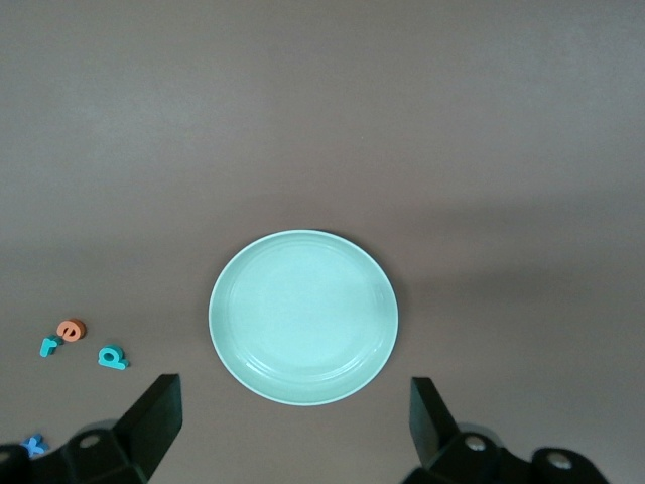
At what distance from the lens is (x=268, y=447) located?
18.63 inches

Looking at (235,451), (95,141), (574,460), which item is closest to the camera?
(574,460)

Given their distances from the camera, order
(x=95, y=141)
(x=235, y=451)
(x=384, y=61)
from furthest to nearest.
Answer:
(x=235, y=451)
(x=95, y=141)
(x=384, y=61)

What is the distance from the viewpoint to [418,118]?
1.259 feet

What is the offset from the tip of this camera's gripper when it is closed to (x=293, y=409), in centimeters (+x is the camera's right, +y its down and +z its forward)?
(-2.6, 13.7, 29.7)

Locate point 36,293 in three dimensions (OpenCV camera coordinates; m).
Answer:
(-0.327, 0.057, 0.438)

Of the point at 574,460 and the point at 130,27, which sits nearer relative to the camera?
the point at 574,460

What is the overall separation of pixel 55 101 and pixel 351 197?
0.314 meters

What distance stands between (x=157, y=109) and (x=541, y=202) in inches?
15.81

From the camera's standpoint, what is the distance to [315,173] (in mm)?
399

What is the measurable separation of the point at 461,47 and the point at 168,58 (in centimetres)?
28.2

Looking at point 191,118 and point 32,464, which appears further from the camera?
point 191,118

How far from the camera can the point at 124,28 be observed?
1.226 ft

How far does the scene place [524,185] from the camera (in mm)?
395

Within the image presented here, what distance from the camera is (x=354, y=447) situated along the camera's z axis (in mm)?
469

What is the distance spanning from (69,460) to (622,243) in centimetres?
48.9

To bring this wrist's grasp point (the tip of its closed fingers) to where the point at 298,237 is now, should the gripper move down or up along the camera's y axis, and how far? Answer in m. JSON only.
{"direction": "up", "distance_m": 0.066}

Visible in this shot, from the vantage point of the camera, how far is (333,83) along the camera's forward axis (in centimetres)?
37.9

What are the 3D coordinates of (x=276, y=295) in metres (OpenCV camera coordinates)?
(-0.053, 0.057, 0.425)

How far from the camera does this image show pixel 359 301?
423 mm

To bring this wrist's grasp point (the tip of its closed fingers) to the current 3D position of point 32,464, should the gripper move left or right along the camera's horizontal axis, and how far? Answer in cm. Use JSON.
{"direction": "left", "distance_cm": 6.7}

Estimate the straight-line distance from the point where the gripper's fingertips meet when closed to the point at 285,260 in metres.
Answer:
0.257

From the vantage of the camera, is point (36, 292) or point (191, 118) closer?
point (191, 118)

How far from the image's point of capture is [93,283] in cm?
43.3

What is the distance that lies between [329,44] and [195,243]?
243mm

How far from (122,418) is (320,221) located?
1.012 ft

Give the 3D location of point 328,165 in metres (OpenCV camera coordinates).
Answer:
(0.003, -0.079, 0.397)
